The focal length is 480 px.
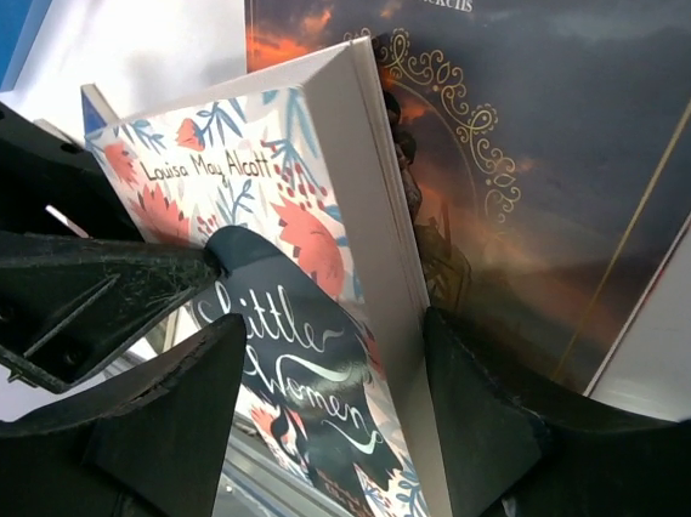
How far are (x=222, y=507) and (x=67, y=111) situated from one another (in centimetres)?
43.3

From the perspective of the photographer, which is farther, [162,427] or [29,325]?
[29,325]

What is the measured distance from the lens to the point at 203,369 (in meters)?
0.106

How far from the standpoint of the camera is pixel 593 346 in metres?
0.110

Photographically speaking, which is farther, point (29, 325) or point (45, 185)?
point (45, 185)

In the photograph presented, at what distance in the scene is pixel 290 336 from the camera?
6.33 inches

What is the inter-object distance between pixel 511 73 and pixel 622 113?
24mm

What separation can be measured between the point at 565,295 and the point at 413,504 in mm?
95

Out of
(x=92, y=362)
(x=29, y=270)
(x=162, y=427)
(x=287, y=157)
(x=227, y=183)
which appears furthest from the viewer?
(x=92, y=362)

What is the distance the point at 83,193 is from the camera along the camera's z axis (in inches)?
8.47

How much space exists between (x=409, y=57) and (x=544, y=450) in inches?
3.71

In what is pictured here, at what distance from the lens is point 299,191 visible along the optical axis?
0.120m

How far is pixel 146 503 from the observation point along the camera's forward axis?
0.077 m

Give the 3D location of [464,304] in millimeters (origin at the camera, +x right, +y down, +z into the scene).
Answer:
(34, 13, 135)

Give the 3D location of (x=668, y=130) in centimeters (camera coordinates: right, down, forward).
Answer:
(5.6, -2.2, 8.2)

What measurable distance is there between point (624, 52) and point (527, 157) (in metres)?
0.027

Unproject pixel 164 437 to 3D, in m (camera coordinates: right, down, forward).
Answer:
(-0.032, 0.032, 0.085)

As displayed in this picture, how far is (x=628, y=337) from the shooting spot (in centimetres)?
10.4

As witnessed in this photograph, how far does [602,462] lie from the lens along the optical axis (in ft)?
0.152

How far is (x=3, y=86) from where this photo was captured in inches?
20.36

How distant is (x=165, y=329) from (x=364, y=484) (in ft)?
0.938

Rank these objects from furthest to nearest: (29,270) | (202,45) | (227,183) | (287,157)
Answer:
(202,45)
(29,270)
(227,183)
(287,157)

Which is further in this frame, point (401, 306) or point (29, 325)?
point (29, 325)
